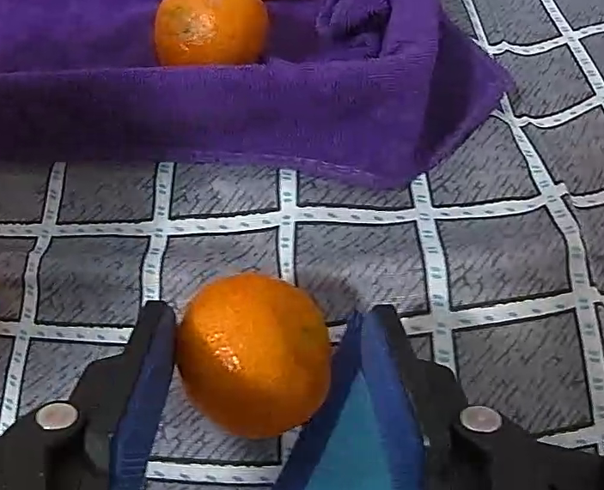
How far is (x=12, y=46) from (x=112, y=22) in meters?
0.05

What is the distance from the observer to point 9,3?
0.723 ft

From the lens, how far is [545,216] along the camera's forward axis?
151 millimetres

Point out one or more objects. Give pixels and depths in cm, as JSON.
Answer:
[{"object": "large orange", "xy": [253, 355], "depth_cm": 11.2}]

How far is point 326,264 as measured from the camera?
0.500 ft

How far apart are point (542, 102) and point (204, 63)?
126 millimetres

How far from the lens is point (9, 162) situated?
17.9 centimetres

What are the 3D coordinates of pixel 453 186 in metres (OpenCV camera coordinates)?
(0.049, -0.018, 0.165)

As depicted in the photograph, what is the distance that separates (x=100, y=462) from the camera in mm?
73

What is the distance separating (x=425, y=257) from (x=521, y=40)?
116 mm

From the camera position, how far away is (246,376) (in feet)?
0.37

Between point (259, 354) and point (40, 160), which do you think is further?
point (40, 160)

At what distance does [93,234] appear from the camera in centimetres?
16.5

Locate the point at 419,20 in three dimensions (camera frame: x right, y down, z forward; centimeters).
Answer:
(3.8, -7.1, 15.5)

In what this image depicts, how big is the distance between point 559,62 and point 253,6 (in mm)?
124

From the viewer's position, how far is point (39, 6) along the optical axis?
0.22m

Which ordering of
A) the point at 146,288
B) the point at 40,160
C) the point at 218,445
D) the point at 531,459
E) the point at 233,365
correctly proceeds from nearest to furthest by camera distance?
the point at 531,459, the point at 233,365, the point at 218,445, the point at 146,288, the point at 40,160

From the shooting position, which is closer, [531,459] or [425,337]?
[531,459]
